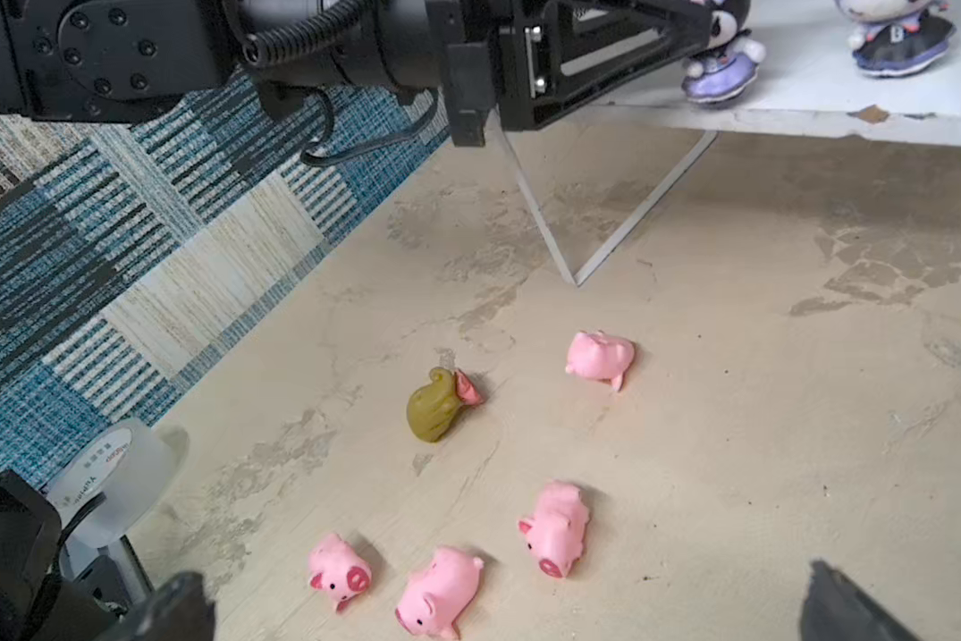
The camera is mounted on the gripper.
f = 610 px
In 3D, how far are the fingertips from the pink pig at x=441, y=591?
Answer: 25.3 centimeters
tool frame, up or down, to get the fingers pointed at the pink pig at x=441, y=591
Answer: down
